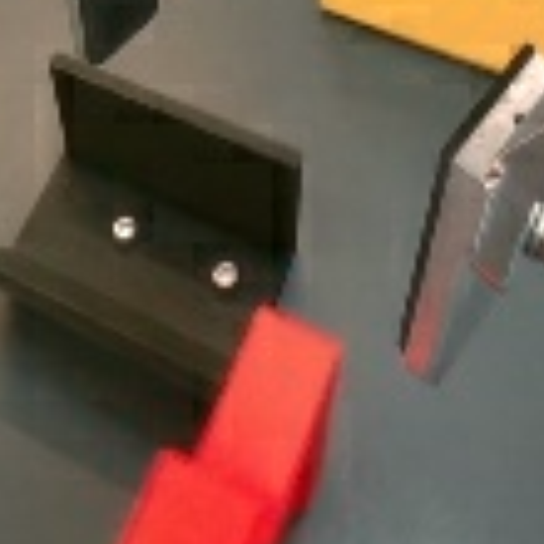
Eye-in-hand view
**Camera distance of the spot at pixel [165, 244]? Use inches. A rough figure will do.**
It's about 14 inches away.

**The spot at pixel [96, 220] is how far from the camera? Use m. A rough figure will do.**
0.36 meters or so.

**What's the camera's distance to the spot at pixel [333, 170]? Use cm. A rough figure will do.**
Looks like 39 centimeters.

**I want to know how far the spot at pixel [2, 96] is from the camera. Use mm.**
That's 402 millimeters.

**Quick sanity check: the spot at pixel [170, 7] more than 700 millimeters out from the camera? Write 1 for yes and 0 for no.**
0

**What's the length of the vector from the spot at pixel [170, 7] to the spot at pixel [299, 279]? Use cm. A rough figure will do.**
They're about 15 centimeters apart.

